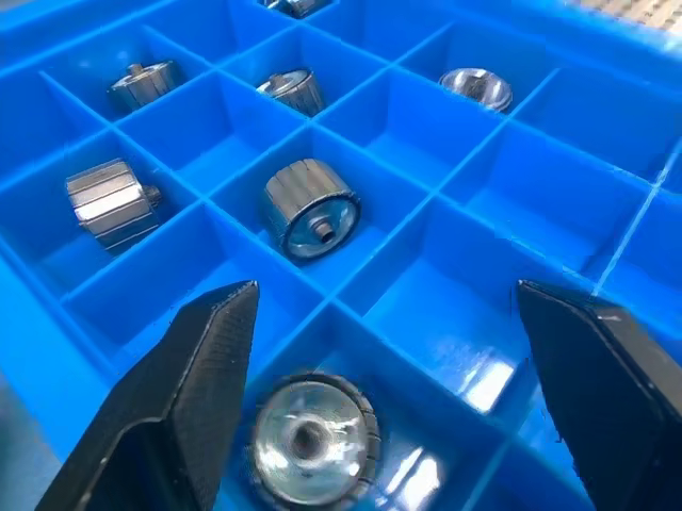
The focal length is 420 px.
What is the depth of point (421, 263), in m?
0.164
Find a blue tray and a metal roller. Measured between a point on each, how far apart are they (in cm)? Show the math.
Blue tray: at (557, 191), depth ≈ 16.3 cm
Metal roller: at (311, 208), depth ≈ 14.5 cm
Gap across the image ≈ 9.6 cm
Depth gap = 16.3 − 14.5 = 1.8 cm
Total distance = √(gap across the image² + depth gap²) = √(9.6² + 1.8²) = 9.8 cm
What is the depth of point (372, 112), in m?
0.188
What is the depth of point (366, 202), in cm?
16.7
